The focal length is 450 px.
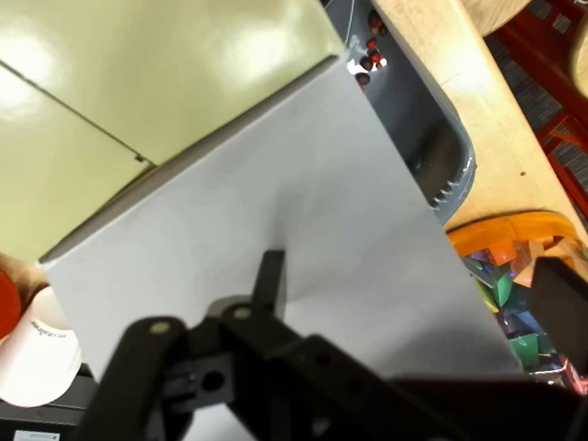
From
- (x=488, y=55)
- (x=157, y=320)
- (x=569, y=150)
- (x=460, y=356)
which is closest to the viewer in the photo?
(x=157, y=320)

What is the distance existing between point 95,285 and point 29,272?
31.6 cm

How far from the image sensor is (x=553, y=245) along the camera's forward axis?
517mm

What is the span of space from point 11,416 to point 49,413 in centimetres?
19.8

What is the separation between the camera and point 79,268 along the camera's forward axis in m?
0.186

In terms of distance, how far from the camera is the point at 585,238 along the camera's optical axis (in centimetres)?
58.5

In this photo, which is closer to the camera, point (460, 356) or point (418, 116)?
point (460, 356)

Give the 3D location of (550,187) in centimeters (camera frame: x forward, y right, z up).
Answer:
(49.8, 29.6, 3.8)

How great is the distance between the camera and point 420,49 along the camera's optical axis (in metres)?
0.335

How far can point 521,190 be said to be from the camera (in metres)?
0.491

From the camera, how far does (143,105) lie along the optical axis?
145 millimetres

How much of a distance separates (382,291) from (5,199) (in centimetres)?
13.6

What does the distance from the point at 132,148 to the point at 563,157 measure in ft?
7.607

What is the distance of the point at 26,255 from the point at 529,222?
0.500 metres

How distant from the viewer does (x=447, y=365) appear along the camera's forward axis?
140mm

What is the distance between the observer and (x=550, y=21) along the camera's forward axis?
1.240m

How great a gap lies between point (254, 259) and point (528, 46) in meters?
1.071

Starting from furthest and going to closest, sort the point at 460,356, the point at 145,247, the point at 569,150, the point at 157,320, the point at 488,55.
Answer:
the point at 569,150 → the point at 488,55 → the point at 145,247 → the point at 460,356 → the point at 157,320

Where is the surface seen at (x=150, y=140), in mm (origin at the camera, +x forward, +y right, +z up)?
(158, -49, 27)

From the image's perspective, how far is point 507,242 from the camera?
1.622ft

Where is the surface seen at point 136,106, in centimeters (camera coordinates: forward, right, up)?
(14.5, -4.9, 3.6)

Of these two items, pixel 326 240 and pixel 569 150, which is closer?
pixel 326 240

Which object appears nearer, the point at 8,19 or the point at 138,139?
the point at 8,19
